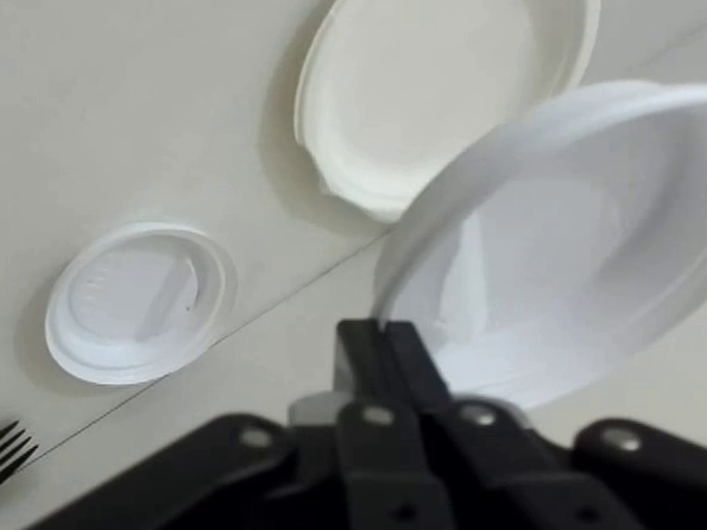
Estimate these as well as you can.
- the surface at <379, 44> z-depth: 15 inches
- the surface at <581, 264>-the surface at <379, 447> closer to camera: the surface at <379, 447>
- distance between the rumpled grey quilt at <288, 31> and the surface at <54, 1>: no rumpled grey quilt in this image
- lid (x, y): <589, 225>
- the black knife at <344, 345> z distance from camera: not in this picture
